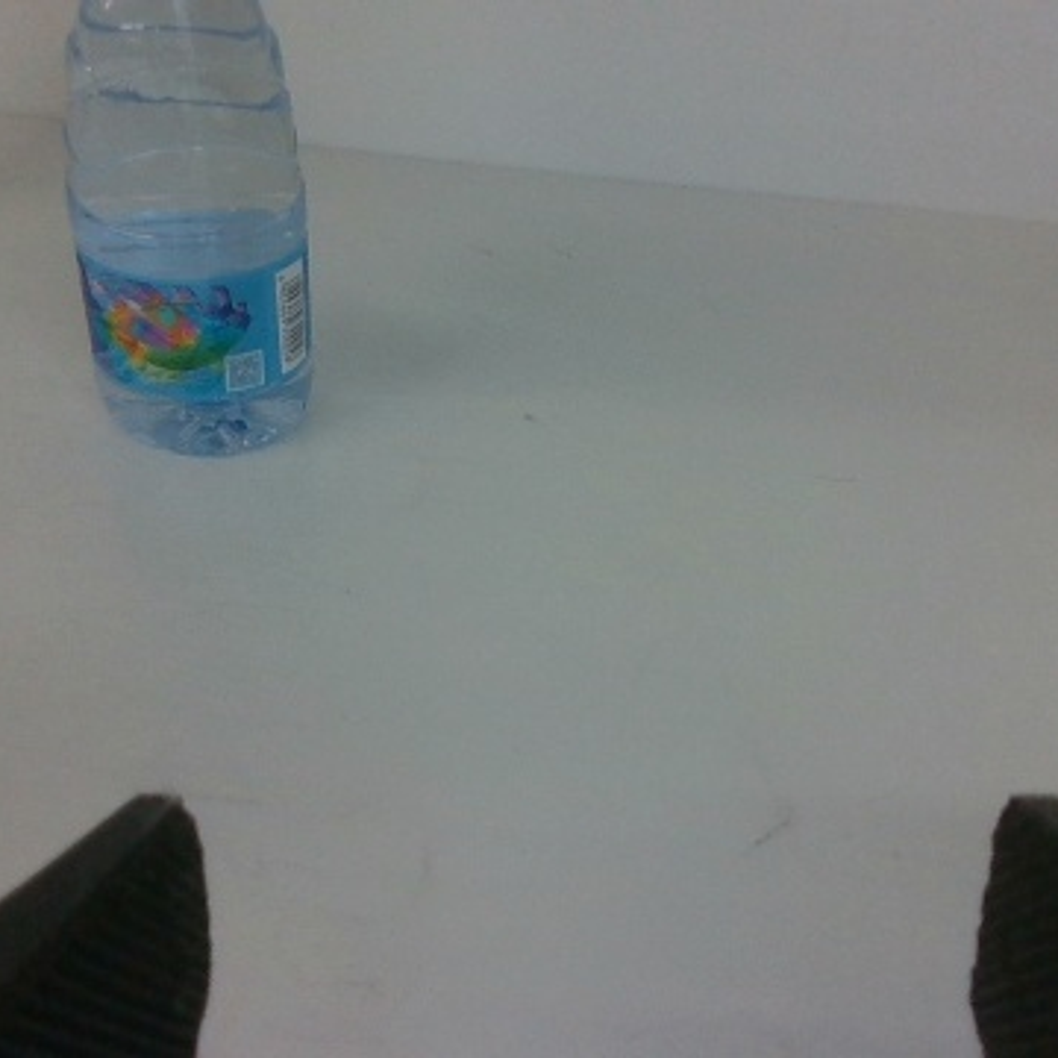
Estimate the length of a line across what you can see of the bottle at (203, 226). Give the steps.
Actual size ≈ 6.2 cm
Endpoints: (75, 230), (305, 223)
Size in pixels = sqrt((305 - 75)^2 + (230 - 223)^2) = 230 px
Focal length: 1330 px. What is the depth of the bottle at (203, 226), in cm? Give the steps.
Depth = focal length * actual size / size in pixels = 1330 * 6.2 / 230 = 35.9 cm
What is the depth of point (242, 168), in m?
0.362
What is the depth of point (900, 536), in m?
0.399
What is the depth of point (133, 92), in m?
0.347
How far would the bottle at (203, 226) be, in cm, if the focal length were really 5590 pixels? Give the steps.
Depth = focal length * actual size / size in pixels = 5590 * 6.2 / 230 = 150.7 cm
